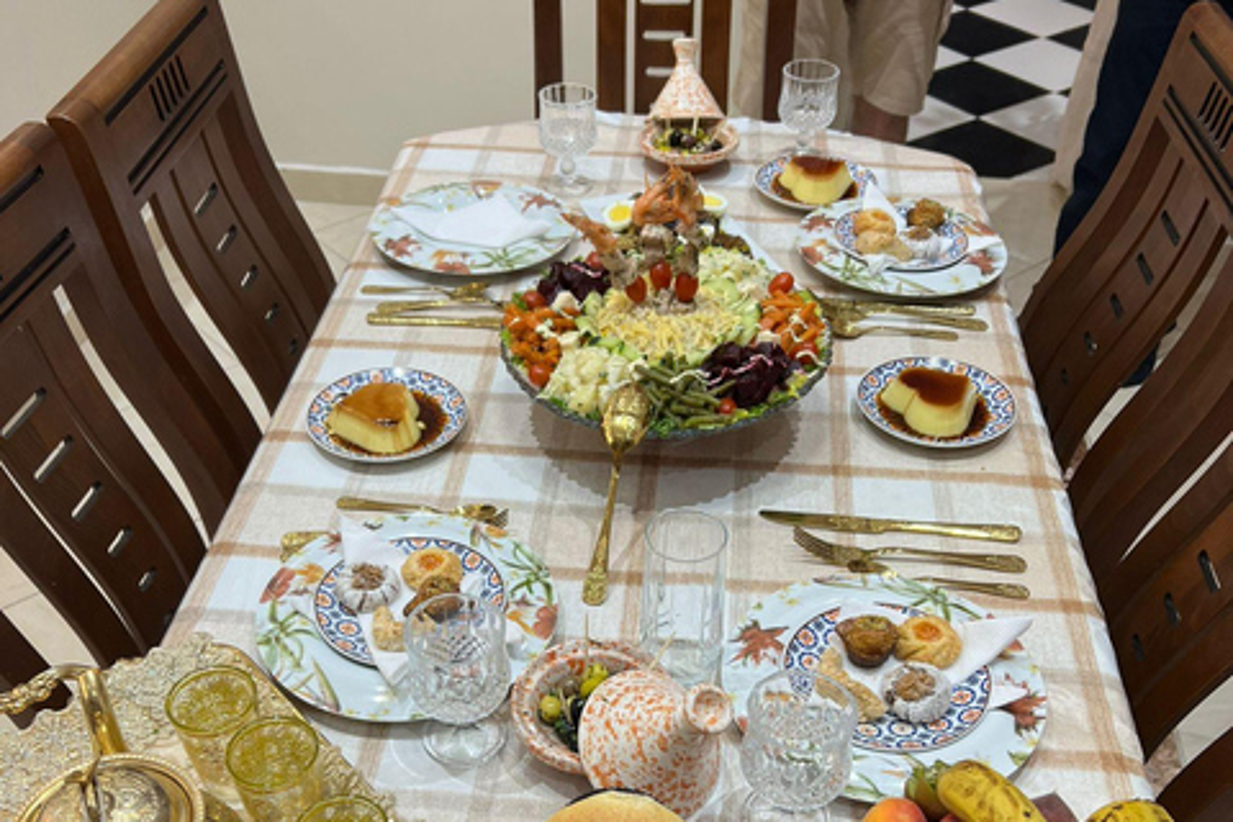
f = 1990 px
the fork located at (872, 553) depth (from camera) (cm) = 183.2
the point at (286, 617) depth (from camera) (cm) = 173.7
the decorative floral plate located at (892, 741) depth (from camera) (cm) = 164.0
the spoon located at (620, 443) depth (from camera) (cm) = 185.1
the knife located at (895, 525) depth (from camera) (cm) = 186.0
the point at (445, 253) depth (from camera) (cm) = 225.9
